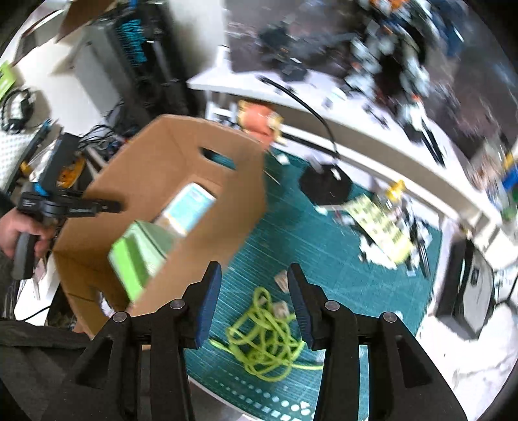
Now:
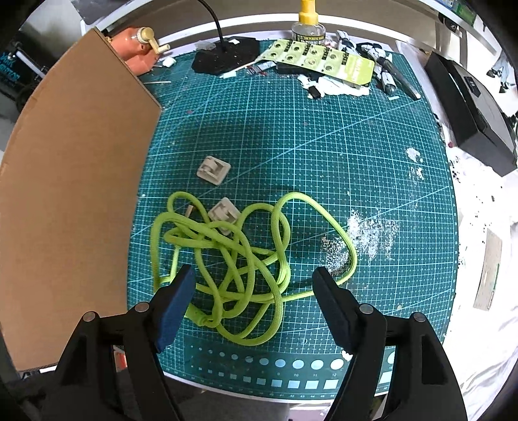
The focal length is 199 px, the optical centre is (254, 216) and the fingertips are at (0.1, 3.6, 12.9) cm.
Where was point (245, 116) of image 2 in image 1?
[316, 253]
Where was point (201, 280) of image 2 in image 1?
[256, 342]
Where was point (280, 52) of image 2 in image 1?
[360, 210]
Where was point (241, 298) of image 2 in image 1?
[274, 358]
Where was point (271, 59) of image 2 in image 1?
[352, 214]
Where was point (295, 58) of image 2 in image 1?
[367, 223]
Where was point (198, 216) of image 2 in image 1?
[267, 306]
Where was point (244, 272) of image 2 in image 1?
[279, 345]
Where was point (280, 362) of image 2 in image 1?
[276, 398]
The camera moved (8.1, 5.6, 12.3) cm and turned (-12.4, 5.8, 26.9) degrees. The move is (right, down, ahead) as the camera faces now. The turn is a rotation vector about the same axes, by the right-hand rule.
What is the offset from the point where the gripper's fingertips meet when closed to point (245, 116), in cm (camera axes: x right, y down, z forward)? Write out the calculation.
In image 1: (316, 253)
Lens distortion: too large to triangulate
Depth by eye: about 18.9 cm
Right of the camera: about -1.0 cm
Down from the camera: about -10.4 cm
Offset = (right, down, depth) - fingertips = (-1.0, -10.4, 18.9) - (0.1, 3.6, 12.9) = (-1.1, -14.0, 6.0) cm
Would the fingertips close on that exact spot? no
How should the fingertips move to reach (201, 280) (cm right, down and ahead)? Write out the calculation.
In image 1: (256, 342)
Lens distortion: too large to triangulate
Depth by eye: about 16.4 cm
Right of the camera: about -4.7 cm
Down from the camera: about 5.6 cm
Offset = (right, down, depth) - fingertips = (-4.7, 5.6, 16.4) - (0.1, 3.6, 12.9) = (-4.8, 2.0, 3.5) cm
Would the fingertips close on that exact spot? no
